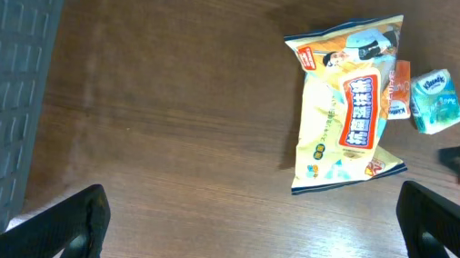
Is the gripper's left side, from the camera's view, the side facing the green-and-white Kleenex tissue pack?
no
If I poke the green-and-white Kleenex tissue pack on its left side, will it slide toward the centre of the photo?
no
